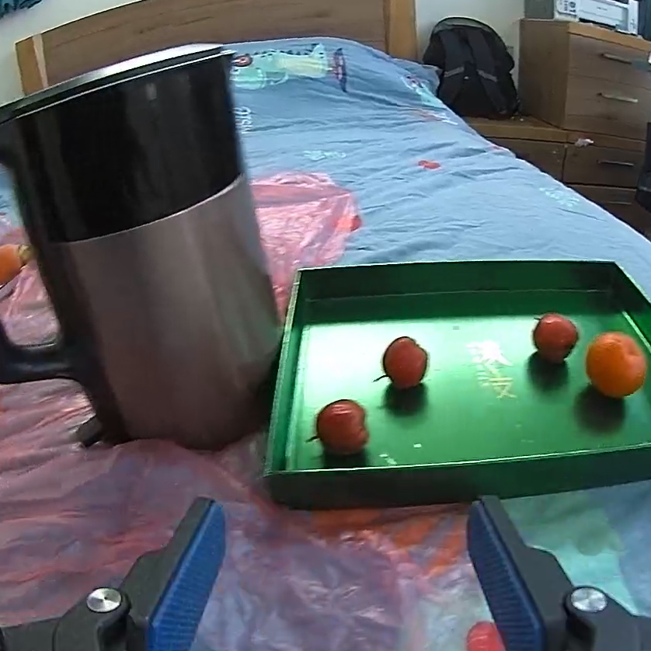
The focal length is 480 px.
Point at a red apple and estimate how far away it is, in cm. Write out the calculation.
Position in the image: (405, 362)
Edge pixels: (388, 347), (421, 380)
Size in the image = √((421 − 388)² + (380 − 347)²) = 47 px
Physical size ≈ 3.1 cm
Distance = focal length × physical size ÷ size in the image = 480 × 3.1 ÷ 47 = 31.7 cm
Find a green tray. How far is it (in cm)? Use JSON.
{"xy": [499, 422], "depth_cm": 29.5}
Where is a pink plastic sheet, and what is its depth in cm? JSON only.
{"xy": [318, 593], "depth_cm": 20.7}
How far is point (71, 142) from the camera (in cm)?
17.3
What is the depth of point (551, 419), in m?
0.293
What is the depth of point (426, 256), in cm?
46.3
